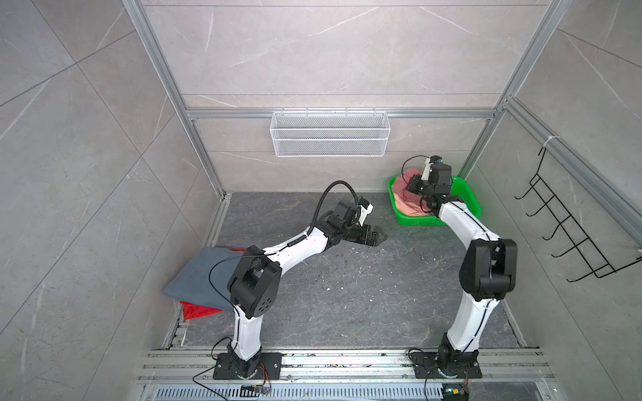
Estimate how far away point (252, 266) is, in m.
0.552
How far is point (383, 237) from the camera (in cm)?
81.8
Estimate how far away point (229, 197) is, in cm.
123.2
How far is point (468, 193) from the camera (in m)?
1.114
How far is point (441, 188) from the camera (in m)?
0.743
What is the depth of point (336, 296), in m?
0.896
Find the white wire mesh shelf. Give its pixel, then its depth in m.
(313, 137), 0.955 m
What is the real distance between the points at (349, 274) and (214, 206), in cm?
76.3
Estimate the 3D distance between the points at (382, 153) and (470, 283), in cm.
58.5
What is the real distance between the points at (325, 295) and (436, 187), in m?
0.538
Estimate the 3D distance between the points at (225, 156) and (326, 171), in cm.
46.1
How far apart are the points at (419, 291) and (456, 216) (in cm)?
39.4
